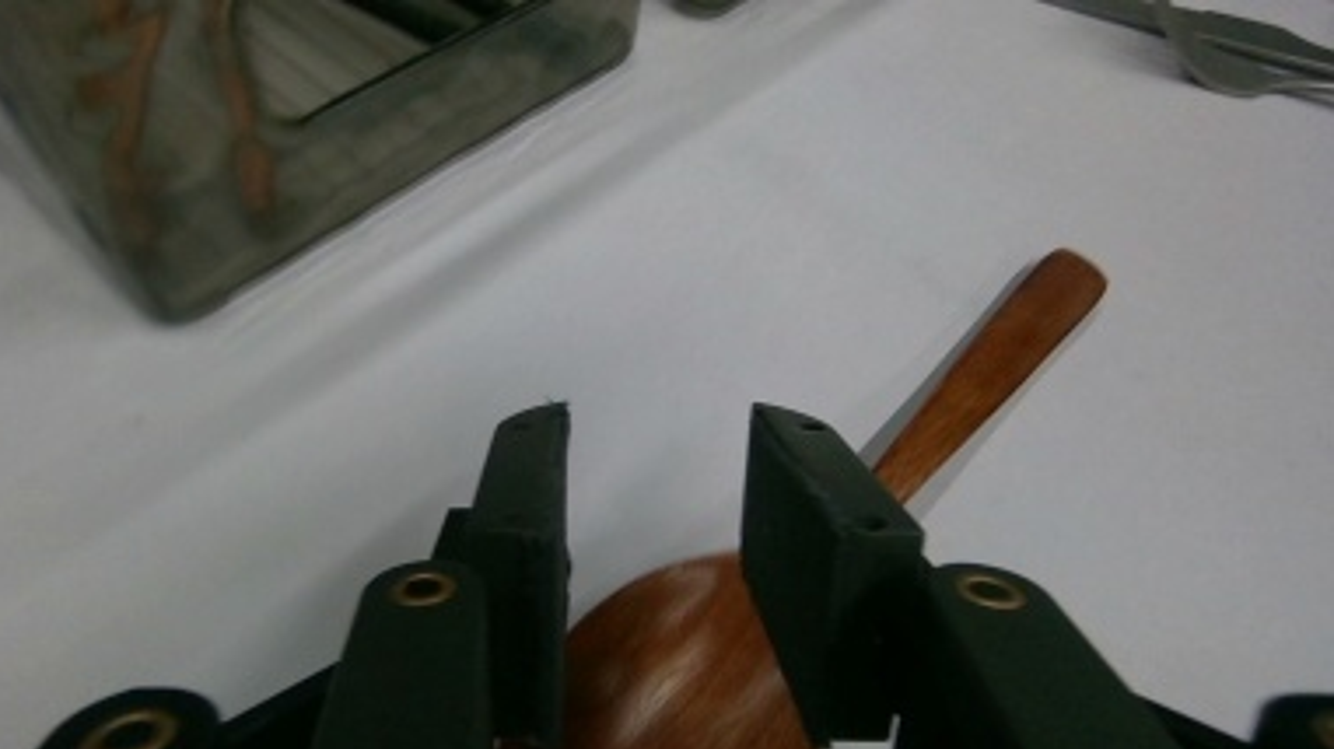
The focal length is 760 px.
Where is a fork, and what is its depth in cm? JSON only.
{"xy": [1237, 78], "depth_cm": 23.6}
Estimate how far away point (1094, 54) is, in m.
0.240
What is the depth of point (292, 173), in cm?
15.2
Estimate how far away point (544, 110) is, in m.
0.204
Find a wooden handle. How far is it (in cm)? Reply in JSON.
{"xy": [1052, 299], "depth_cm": 17.5}
